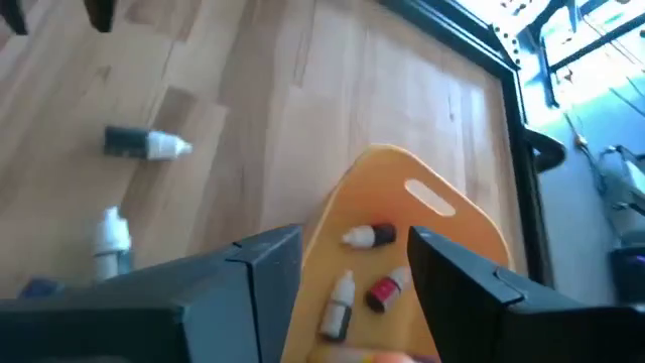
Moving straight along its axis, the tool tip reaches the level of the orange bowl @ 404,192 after 129mm.
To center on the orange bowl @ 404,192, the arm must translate right.
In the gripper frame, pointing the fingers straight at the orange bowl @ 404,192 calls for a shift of 45mm to the right and 35mm down.
